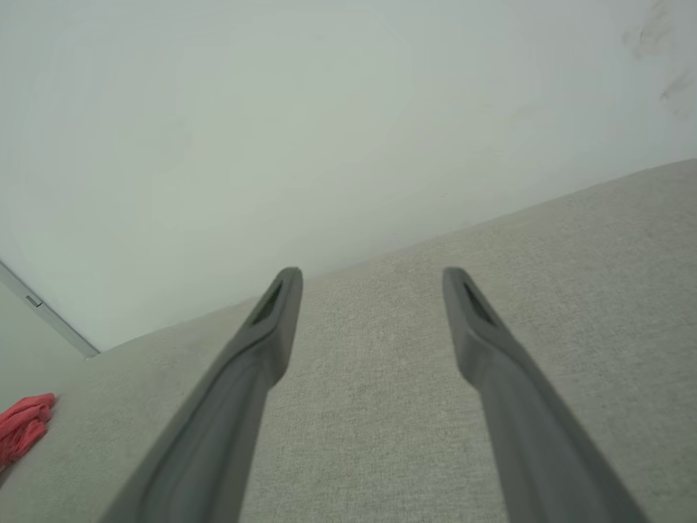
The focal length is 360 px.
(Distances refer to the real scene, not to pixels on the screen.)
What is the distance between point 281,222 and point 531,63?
498mm

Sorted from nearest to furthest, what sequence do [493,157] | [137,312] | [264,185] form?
[493,157] → [264,185] → [137,312]

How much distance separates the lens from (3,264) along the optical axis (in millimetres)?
897

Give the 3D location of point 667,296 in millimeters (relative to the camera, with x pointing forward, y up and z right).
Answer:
(236, -25, 229)

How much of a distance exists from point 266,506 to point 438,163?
0.527m

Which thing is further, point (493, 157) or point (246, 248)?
point (246, 248)

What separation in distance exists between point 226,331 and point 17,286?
2.606 ft

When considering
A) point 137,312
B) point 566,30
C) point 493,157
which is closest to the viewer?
point 566,30

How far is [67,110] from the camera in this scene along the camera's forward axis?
654 millimetres

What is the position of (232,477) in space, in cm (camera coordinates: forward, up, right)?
(6.2, -3.8, -2.0)

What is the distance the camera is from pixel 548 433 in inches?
2.37

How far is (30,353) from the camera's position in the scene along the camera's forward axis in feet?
2.925

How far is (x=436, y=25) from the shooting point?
1.616 feet

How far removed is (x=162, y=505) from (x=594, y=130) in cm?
67.1

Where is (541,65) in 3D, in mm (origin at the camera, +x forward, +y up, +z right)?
(493, 288, 282)

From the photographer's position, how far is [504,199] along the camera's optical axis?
0.608 meters

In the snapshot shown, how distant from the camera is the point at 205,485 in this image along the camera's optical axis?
0.184ft

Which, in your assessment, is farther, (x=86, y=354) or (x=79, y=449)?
(x=86, y=354)

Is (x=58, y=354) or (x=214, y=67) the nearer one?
(x=214, y=67)

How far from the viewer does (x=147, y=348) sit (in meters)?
0.574

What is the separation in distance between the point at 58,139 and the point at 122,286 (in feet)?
1.136

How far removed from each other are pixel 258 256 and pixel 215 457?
718mm

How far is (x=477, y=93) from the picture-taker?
52.8cm
